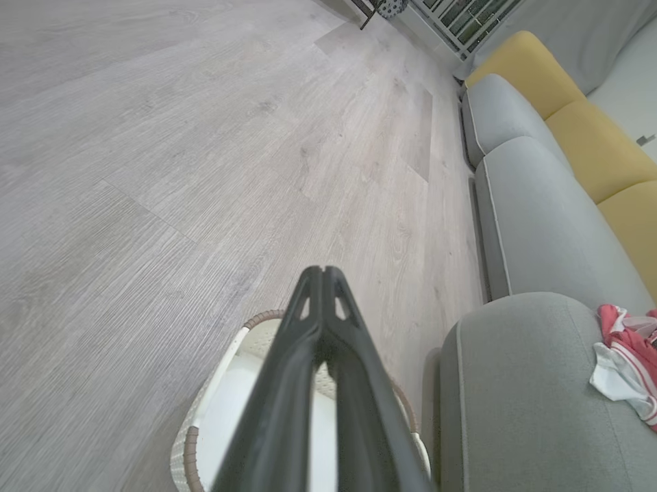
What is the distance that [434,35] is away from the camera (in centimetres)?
315.7

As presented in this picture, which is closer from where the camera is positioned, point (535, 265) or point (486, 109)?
point (535, 265)

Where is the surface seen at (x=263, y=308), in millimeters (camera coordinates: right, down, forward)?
(-118, 112, 608)

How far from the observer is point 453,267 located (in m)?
1.136

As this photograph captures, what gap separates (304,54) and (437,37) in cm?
254.1

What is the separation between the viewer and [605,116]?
2126 millimetres

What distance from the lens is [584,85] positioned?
9.509 ft

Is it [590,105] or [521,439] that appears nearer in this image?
[521,439]

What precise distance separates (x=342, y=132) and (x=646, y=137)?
2286mm

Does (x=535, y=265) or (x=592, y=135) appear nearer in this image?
(x=535, y=265)

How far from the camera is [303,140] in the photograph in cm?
97.6

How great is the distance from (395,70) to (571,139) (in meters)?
1.283

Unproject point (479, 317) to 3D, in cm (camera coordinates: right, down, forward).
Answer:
(32.3, 15.3, 71.6)

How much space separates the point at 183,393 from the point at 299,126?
790mm

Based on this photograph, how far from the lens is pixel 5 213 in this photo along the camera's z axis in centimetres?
44.2

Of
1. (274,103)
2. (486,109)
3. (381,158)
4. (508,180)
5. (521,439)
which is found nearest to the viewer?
(521,439)

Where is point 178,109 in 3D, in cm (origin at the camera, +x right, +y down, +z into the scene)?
(-33.8, -30.9, 73.9)

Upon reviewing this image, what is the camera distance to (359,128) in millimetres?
1250

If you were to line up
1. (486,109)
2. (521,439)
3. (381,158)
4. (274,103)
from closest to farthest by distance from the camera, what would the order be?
(521,439)
(274,103)
(381,158)
(486,109)

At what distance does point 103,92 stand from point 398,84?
163.8 cm

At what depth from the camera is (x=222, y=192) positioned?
689mm

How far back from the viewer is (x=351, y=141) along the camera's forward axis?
1.160 metres

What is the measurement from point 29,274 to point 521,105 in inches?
92.82
